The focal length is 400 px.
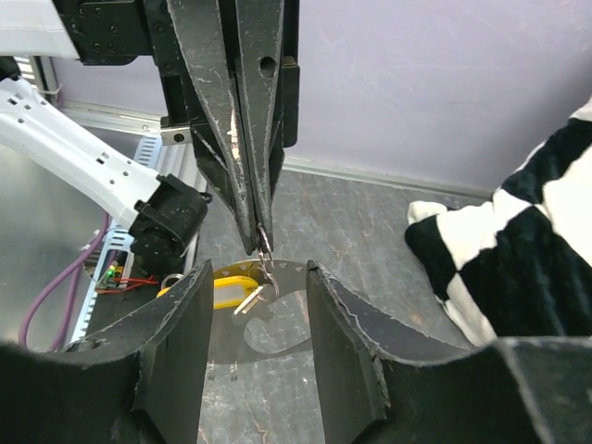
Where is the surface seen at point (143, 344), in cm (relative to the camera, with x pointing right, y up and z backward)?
(-2.9, -2.3, -7.3)

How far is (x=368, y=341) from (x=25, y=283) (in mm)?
546

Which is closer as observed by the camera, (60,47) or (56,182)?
(60,47)

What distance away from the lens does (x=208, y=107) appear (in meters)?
0.170

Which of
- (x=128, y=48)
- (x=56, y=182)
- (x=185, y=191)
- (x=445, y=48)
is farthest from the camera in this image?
(x=445, y=48)

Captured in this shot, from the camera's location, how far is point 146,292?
51.6 centimetres

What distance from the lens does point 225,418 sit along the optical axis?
457 mm

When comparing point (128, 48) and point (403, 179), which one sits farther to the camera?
point (403, 179)

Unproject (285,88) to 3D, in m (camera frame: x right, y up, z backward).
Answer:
(-0.006, 0.071, -0.215)

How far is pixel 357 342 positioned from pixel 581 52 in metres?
0.775

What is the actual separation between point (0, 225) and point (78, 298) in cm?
16.3

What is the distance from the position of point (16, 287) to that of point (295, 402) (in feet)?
1.244

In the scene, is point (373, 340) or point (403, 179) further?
point (403, 179)

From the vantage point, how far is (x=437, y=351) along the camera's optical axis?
73 millimetres

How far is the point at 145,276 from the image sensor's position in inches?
20.53

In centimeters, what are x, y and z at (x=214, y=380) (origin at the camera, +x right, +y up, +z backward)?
(-10.0, -19.3, -47.9)

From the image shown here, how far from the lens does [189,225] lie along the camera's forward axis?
45.2 cm

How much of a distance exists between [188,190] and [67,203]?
0.237m

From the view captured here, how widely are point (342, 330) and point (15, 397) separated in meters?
0.064

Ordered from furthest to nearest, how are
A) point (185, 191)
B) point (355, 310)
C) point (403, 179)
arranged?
point (403, 179)
point (185, 191)
point (355, 310)

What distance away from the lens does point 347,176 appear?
783 millimetres

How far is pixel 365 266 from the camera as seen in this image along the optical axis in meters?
0.639

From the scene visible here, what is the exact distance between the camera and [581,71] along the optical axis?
0.681m
